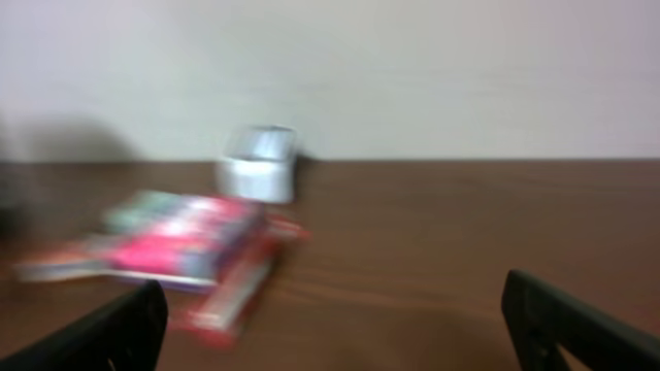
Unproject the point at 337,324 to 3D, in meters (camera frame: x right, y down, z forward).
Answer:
(0.010, 0.125, 0.299)

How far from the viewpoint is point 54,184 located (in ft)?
2.075

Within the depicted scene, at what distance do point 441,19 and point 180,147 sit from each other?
53.1 cm

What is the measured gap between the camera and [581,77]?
1.621 ft

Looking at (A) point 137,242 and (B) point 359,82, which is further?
(B) point 359,82

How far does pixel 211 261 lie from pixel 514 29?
512 millimetres

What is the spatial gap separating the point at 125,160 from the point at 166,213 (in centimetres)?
43.3

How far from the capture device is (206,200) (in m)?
0.400

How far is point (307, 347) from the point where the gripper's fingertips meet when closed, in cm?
21.3

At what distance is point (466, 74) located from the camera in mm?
521

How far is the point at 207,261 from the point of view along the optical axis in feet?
1.075

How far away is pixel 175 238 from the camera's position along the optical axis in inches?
13.40

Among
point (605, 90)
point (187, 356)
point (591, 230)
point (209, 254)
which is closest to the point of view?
point (187, 356)

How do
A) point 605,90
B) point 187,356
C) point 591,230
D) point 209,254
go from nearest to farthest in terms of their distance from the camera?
point 187,356, point 209,254, point 591,230, point 605,90

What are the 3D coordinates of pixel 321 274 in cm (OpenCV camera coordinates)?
(-0.6, 9.7, 35.7)

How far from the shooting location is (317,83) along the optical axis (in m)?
0.569

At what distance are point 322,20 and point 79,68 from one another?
0.484 metres

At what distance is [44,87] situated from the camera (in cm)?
67.2

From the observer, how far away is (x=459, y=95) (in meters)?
0.537

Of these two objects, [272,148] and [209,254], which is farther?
[272,148]

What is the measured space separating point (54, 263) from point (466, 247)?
0.463 meters

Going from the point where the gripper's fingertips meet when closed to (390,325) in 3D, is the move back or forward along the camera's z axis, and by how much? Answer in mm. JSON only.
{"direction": "forward", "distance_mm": 198}

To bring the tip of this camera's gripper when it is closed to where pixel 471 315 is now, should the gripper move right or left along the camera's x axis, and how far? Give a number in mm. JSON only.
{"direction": "right", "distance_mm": 128}

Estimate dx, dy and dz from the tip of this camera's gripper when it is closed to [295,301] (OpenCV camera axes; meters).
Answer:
(-0.031, 0.080, 0.232)

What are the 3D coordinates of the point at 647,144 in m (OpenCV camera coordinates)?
(0.502, -0.062, 0.520)

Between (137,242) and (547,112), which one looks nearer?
(137,242)

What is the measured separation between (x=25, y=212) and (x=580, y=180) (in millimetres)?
863
